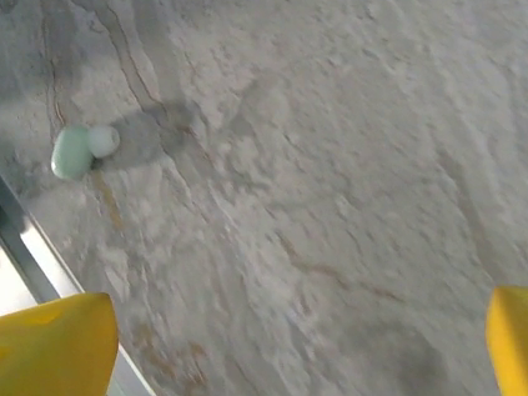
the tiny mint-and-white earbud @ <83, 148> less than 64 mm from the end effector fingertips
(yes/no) No.
